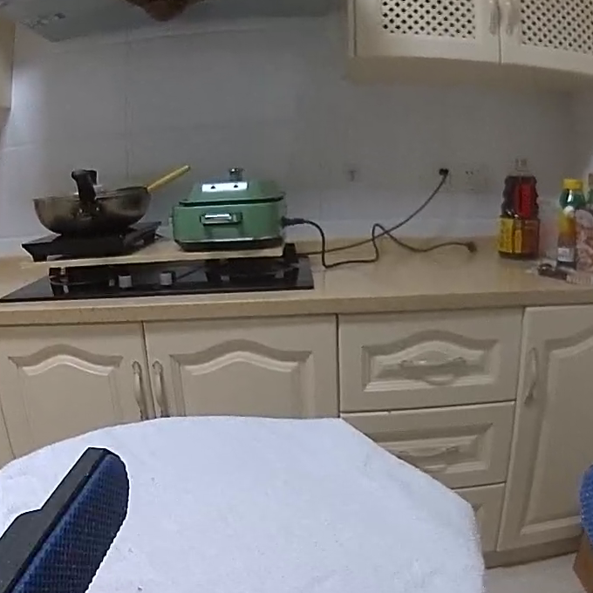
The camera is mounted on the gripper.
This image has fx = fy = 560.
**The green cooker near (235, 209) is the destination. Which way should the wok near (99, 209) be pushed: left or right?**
right

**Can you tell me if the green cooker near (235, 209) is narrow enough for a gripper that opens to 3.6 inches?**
no

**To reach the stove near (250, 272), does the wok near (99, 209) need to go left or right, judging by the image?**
right

